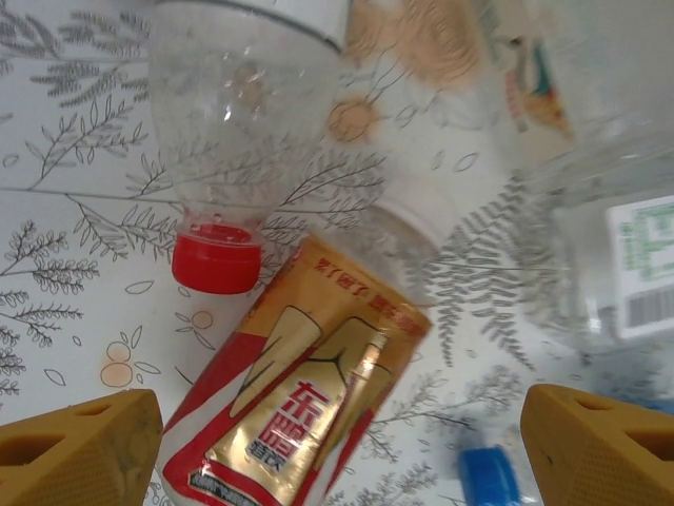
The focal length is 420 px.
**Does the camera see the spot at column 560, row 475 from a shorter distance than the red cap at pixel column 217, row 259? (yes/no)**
yes

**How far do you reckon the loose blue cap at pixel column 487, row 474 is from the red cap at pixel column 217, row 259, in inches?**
roughly 5.7 in

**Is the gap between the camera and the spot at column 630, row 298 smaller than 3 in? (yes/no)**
no

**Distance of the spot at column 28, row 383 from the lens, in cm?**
roughly 17.1 cm

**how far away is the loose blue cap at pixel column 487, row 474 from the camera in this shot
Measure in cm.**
roughly 17.5 cm

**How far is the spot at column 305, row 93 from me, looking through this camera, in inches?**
roughly 4.9 in

